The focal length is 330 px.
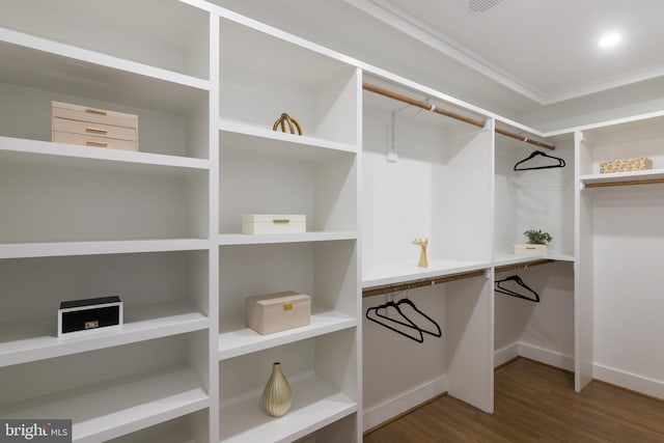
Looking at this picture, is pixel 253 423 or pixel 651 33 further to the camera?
pixel 651 33

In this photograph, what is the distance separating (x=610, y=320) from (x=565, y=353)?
19.9 inches

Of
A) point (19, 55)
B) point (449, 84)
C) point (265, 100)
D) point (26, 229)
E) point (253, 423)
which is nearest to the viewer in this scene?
point (19, 55)

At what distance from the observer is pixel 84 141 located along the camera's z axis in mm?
1005

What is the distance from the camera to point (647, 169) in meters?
2.39

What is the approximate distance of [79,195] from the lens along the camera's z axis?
1.22m

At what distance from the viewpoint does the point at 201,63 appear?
1229 mm

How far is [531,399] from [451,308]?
0.92 m

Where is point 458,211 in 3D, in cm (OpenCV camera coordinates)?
(96, -8, 251)

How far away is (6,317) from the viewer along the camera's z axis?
1.11 metres

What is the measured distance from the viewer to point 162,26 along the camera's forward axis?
4.11 ft

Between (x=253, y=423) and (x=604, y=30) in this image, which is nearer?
(x=253, y=423)

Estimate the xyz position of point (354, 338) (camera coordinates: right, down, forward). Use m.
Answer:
(0.11, 0.56, 1.56)

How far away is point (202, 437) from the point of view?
1.21 meters

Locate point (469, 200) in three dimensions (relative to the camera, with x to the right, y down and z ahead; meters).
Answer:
(1.02, -0.15, 2.44)

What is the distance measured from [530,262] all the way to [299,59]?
2.47m

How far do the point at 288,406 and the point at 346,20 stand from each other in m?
1.97

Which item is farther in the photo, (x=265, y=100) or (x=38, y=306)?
(x=265, y=100)

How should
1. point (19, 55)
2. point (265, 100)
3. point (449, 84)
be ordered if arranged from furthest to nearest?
1. point (449, 84)
2. point (265, 100)
3. point (19, 55)

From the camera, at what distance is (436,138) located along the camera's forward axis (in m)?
2.56

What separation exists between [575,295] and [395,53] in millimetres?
2357

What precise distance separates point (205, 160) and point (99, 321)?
0.61 m

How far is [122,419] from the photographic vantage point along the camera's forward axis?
40.7 inches
